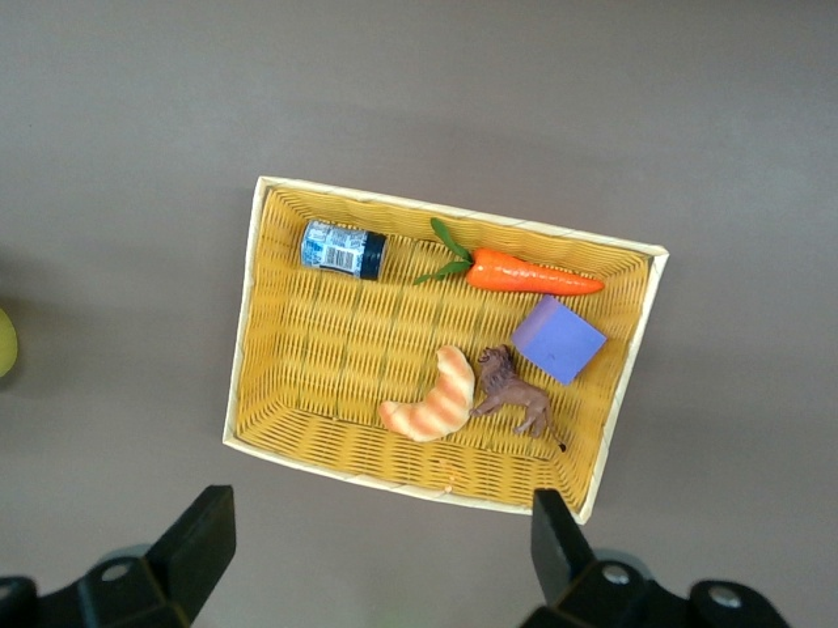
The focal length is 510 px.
Compared with the jaws, the purple block is off to the right.
Compared with the jaws, the croissant is off to the right.
Compared with the jaws, the carrot is off to the right.
Compared with the jaws, the dark jar is off to the left.
The forward distance from the fingertips along the approach axis to the purple block is 275 millimeters.
The along-axis distance from the fingertips to the carrot works out to 295 millimeters.
